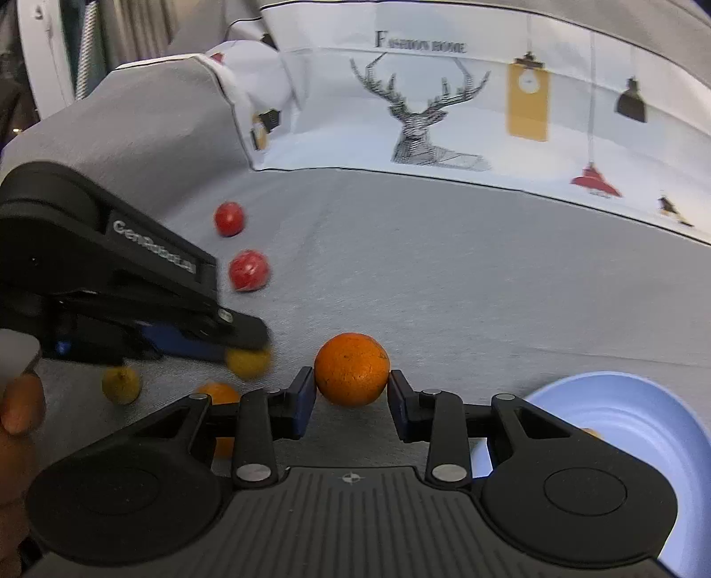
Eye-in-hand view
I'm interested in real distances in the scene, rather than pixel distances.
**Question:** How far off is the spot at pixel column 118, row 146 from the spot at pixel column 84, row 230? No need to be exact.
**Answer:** 23 cm

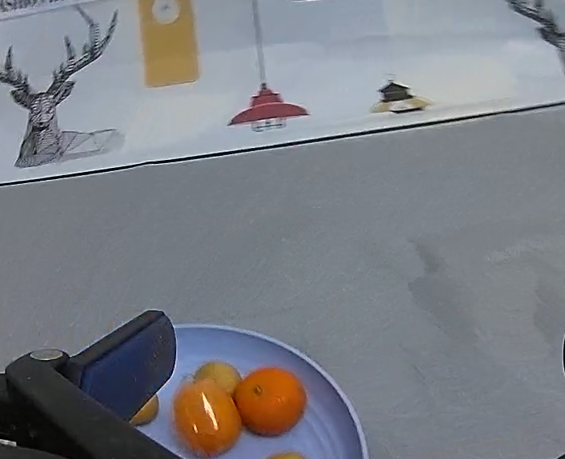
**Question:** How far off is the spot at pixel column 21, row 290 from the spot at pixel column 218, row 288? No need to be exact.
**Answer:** 16 cm

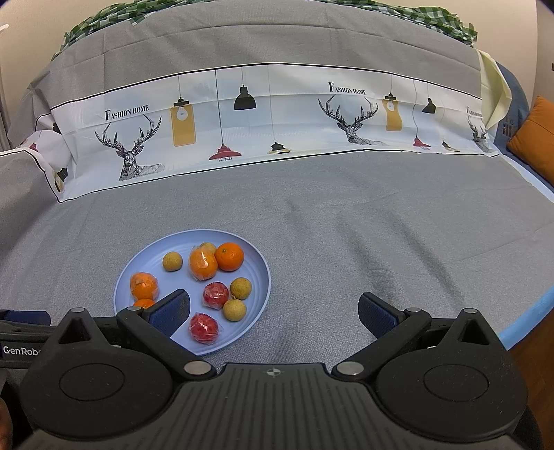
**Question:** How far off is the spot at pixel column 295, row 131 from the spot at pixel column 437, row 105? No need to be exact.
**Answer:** 54 cm

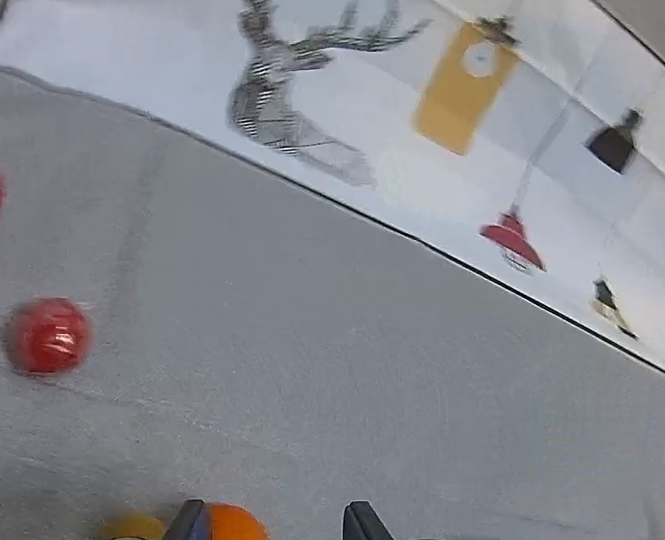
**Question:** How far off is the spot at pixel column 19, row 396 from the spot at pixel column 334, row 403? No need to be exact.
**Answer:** 16 cm

